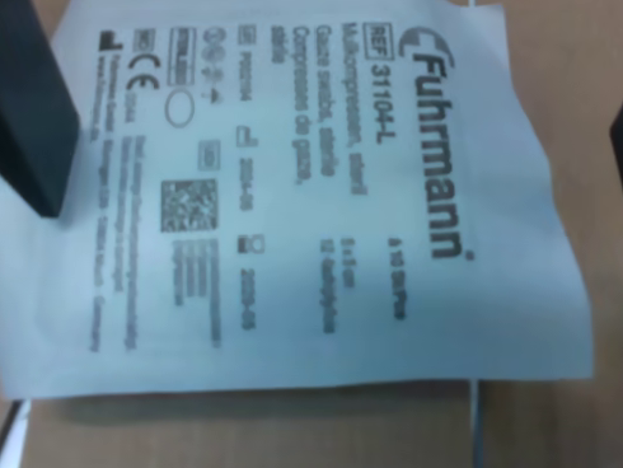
Can you tell me whether pixel x=178, y=303 or pixel x=598, y=130 is closer to the camera?
Answer: pixel x=178, y=303
